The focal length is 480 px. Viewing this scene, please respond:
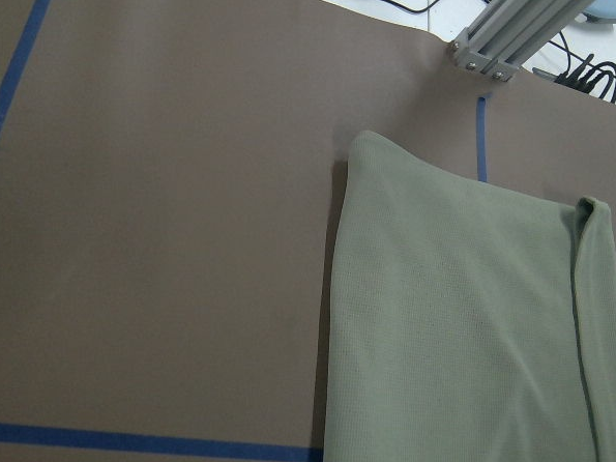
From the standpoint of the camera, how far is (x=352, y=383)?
34.1 cm

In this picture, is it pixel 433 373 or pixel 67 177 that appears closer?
pixel 67 177

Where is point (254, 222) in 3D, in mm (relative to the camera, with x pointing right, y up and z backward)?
(-41, 7, -364)

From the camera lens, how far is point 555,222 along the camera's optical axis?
1.531ft

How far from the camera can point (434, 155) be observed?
1.463 feet

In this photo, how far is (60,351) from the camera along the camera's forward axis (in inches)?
11.53

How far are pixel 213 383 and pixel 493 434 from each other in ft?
0.71

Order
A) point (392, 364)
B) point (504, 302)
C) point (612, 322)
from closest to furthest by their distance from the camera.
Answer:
point (392, 364) → point (504, 302) → point (612, 322)

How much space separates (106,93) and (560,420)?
1.443 ft

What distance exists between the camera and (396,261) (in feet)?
1.29

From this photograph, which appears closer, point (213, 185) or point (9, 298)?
point (9, 298)

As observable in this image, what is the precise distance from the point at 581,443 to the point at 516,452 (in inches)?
2.64

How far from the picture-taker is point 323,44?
44.7 cm

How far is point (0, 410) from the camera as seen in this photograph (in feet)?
0.89

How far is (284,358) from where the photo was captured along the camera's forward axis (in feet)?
1.10

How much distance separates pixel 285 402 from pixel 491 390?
0.17m

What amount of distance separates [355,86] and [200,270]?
22.6cm

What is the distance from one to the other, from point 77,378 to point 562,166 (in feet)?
1.58

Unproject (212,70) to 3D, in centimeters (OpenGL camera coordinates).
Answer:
(-7.8, 13.2, -39.8)

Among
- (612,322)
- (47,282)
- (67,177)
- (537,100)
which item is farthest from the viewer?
(537,100)

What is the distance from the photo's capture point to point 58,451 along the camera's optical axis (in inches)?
10.84

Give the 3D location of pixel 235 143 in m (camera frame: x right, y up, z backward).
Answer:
(-0.057, 0.069, -0.382)

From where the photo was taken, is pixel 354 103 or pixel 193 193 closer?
pixel 193 193
